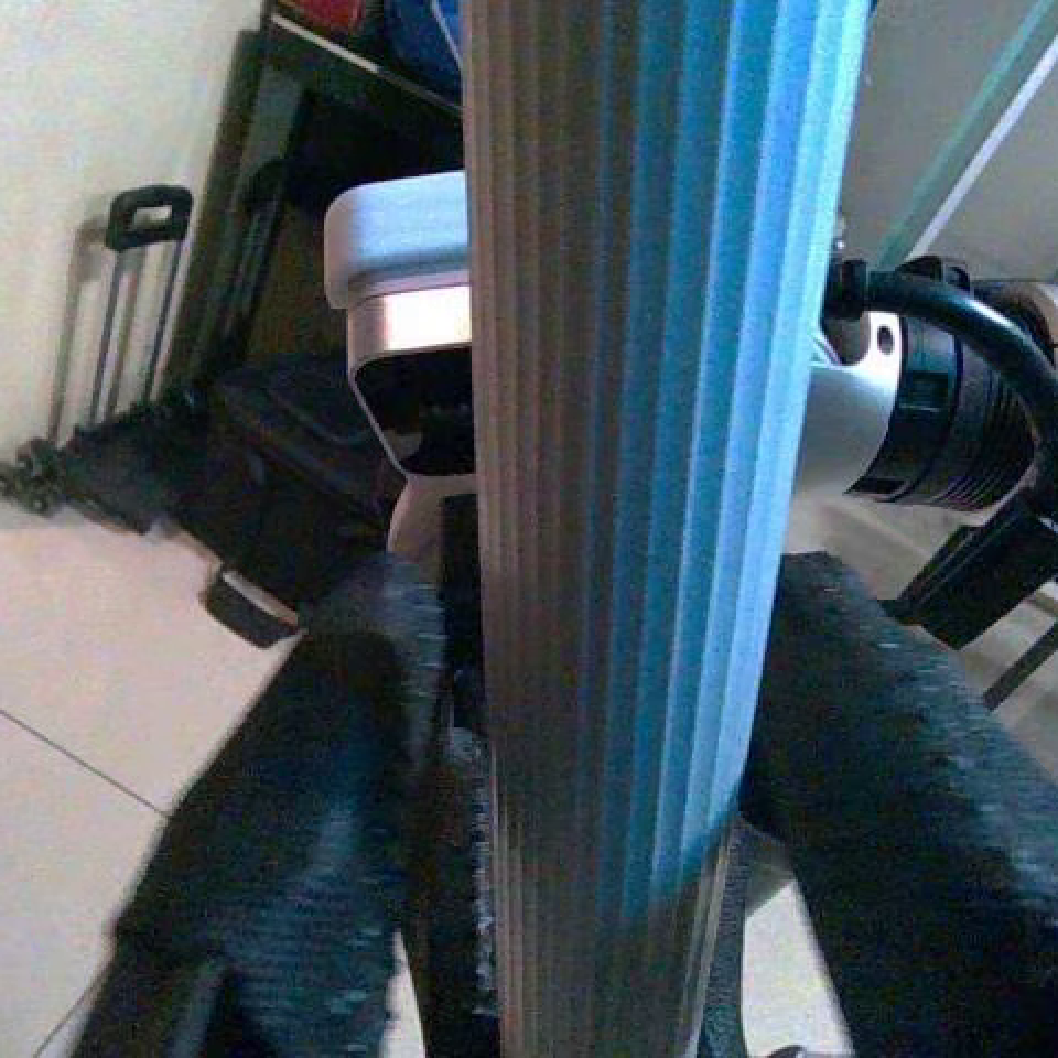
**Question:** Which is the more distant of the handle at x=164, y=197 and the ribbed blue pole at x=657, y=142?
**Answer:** The handle.

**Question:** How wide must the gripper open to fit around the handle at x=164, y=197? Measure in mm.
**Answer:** 64 millimeters.

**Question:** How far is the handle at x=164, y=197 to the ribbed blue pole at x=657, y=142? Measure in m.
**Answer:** 1.165 meters.

